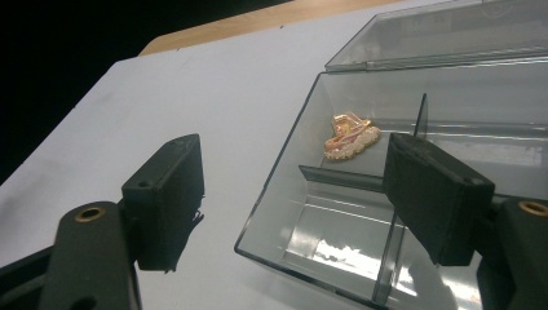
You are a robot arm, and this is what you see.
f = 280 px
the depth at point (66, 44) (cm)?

Roughly 72.0 centimeters.

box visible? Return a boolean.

True

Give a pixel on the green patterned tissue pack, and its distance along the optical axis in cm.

No green patterned tissue pack in view.

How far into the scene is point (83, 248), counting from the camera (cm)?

Roughly 5.7 centimeters.

